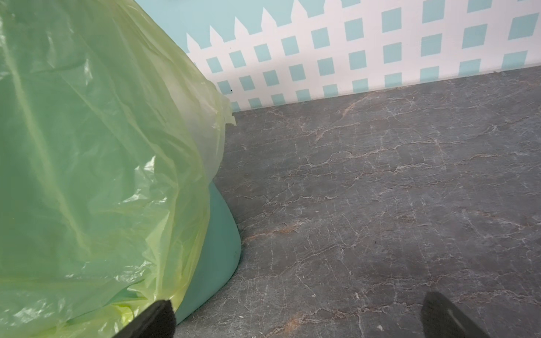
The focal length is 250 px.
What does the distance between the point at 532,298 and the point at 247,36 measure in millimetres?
535

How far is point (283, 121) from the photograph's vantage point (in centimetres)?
47.7

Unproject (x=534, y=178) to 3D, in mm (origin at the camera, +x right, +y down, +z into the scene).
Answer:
(270, 9, 228)

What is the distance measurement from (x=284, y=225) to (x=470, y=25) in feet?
1.327

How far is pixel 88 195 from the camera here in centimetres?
15.7

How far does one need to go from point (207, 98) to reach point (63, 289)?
0.600 ft

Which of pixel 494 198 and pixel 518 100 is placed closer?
pixel 494 198

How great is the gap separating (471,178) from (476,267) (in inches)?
3.92

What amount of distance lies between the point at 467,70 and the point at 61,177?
542 mm

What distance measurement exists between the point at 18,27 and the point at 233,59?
0.452 m

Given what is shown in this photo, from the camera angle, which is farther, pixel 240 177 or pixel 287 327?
pixel 240 177

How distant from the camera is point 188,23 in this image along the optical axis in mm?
530

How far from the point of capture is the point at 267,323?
0.235 m

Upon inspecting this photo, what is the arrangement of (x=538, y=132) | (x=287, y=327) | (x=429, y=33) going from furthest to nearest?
1. (x=429, y=33)
2. (x=538, y=132)
3. (x=287, y=327)

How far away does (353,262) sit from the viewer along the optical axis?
0.242m

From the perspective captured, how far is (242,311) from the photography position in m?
0.253

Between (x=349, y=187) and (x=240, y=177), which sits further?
(x=240, y=177)

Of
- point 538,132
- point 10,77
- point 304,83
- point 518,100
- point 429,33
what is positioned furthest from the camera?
point 304,83

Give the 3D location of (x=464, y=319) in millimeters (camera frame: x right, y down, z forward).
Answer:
(61, 44, 70)

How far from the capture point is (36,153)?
0.139 metres

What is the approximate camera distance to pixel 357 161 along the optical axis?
13.15 inches

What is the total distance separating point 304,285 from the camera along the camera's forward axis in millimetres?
246

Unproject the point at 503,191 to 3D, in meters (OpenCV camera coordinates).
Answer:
(0.239, 0.021, 0.231)
